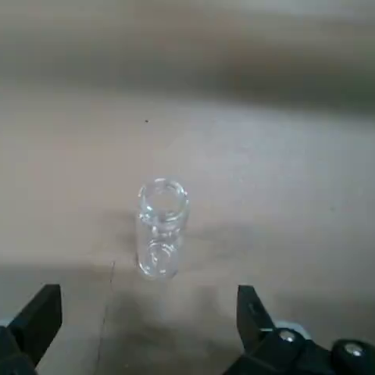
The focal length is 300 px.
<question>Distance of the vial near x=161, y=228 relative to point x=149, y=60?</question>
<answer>23.2cm</answer>
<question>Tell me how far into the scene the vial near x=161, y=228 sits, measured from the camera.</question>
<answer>17.8cm</answer>
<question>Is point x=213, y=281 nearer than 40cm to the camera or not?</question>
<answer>Yes</answer>
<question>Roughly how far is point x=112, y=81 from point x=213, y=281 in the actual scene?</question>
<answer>22.5cm</answer>
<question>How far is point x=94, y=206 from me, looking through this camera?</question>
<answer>21.8cm</answer>
